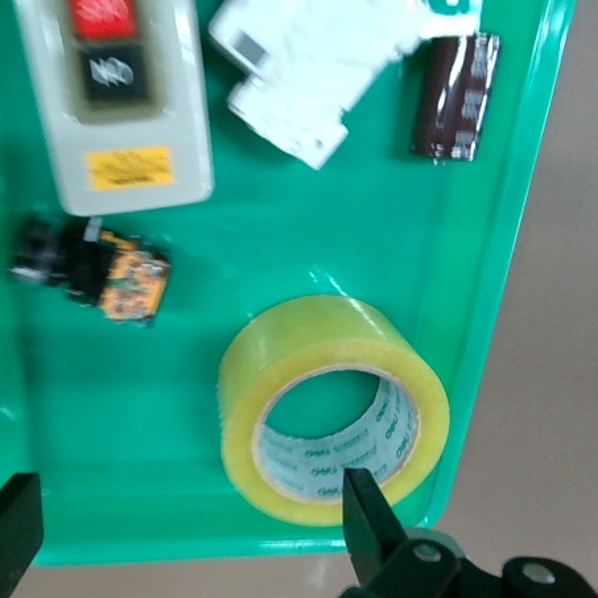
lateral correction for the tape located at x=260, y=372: right
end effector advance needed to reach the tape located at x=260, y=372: 7.0 centimetres
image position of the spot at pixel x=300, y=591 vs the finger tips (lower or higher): lower
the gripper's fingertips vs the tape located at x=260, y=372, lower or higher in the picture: lower
